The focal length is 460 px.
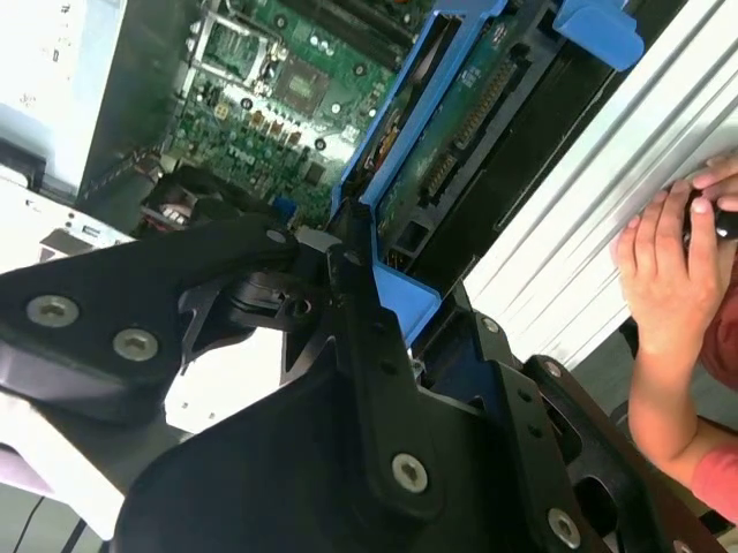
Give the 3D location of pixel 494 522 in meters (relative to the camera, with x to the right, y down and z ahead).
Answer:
(0.020, 0.038, 0.070)

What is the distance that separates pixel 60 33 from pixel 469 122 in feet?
0.89

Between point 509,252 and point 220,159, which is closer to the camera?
point 220,159

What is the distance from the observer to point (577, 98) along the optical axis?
0.330ft

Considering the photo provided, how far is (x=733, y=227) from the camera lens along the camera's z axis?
1.375ft

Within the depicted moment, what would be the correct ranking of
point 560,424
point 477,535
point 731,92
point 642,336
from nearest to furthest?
1. point 477,535
2. point 560,424
3. point 731,92
4. point 642,336

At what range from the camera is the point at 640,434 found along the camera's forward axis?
24.66 inches

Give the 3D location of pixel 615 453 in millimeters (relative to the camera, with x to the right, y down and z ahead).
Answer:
(52, 38, 95)

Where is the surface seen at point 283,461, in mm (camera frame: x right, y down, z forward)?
(-12, 27, 65)

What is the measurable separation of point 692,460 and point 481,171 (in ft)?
2.33

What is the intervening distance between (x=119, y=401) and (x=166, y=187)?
333 mm

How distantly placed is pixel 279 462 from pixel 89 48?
29.5 cm

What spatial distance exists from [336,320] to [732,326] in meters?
0.73

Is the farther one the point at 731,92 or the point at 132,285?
the point at 731,92

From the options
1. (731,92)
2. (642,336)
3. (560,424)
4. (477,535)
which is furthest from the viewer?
(642,336)

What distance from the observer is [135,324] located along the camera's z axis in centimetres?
6.9

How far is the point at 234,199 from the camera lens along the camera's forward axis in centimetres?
39.7

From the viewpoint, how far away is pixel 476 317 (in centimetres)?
12.3

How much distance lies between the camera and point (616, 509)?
0.291 ft

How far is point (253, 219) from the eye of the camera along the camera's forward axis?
0.360ft

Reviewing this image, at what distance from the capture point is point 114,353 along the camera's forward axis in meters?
0.06

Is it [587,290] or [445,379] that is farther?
[587,290]

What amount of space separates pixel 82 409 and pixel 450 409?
2.42 inches
